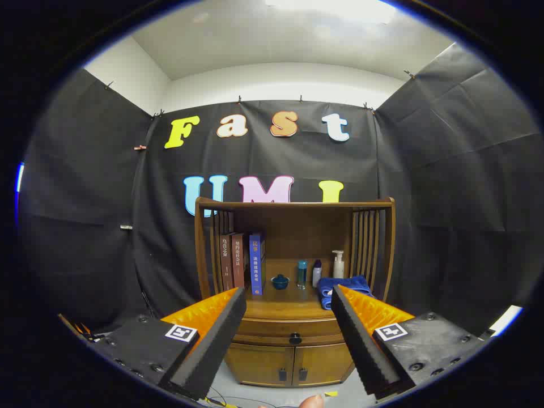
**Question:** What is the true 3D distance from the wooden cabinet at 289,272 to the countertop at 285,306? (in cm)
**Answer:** 25.7

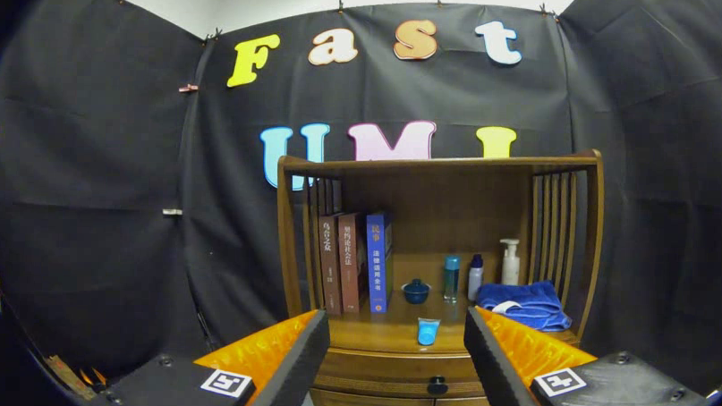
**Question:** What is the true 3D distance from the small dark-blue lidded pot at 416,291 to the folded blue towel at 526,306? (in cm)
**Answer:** 27.7

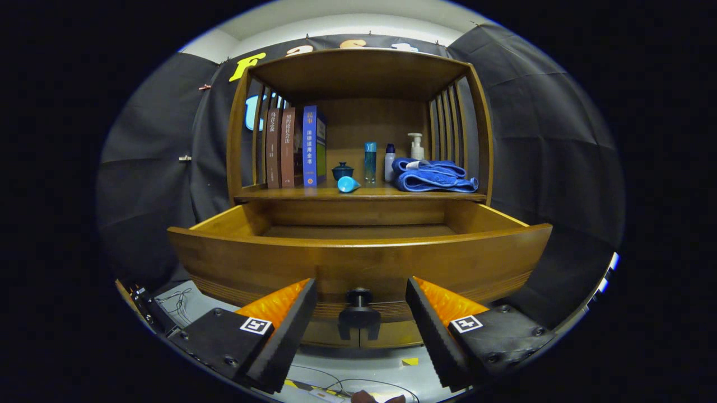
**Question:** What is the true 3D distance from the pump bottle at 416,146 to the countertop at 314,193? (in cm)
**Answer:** 37.6

